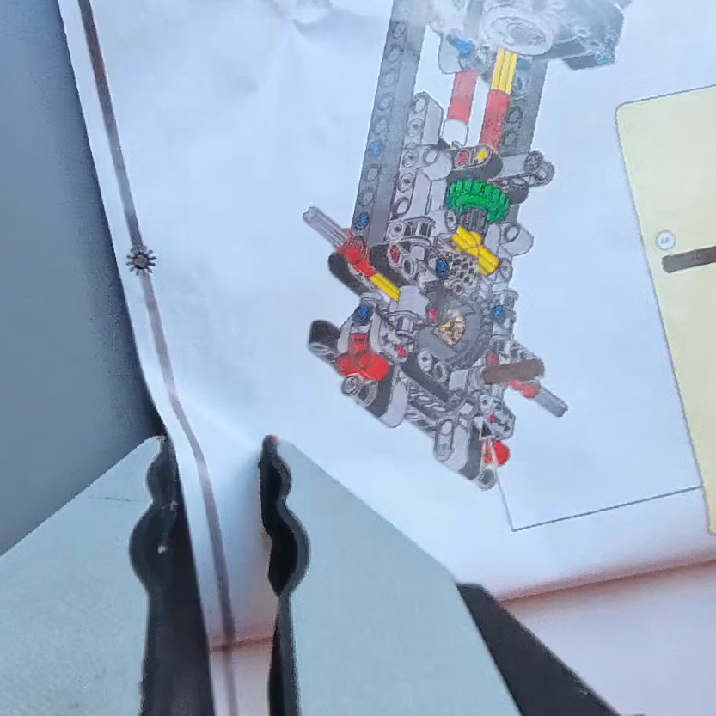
the point at (578, 264) observed depth = 0.176 meters
measured distance the point at (497, 713) to the point at (508, 518) = 0.094 meters
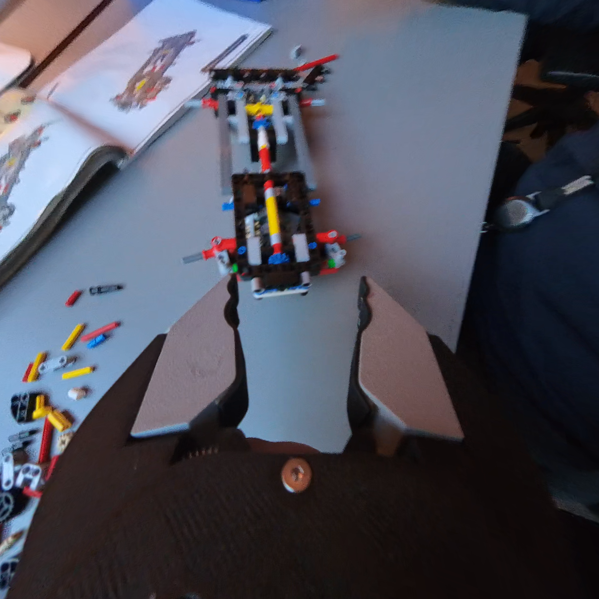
the point at (291, 478) observed depth = 0.052 meters
measured distance the point at (420, 293) to the point at (28, 417) = 0.322 meters
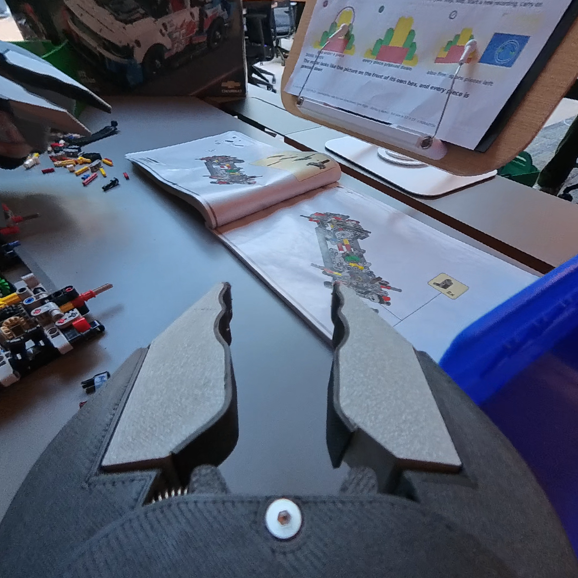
the point at (17, 154) observed depth = 0.366 meters
measured distance the point at (306, 381) to the point at (337, 166) = 0.301 meters
